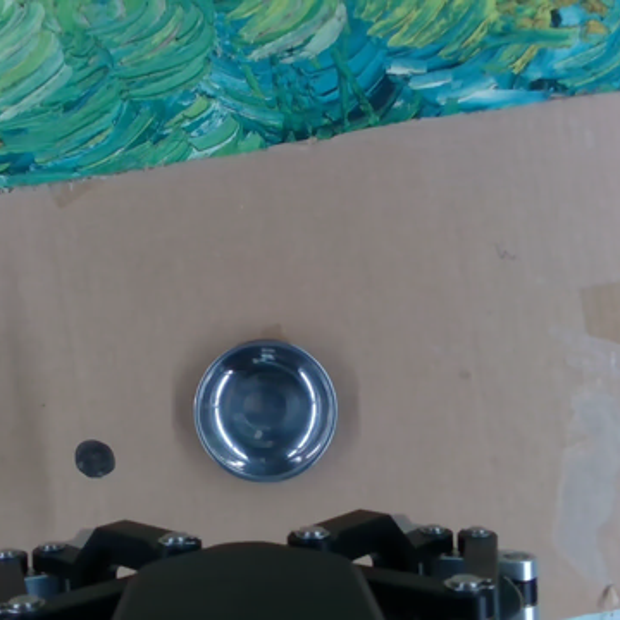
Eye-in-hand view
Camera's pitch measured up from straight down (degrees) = 5
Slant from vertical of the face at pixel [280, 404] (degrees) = 86
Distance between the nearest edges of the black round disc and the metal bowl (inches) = 2.0
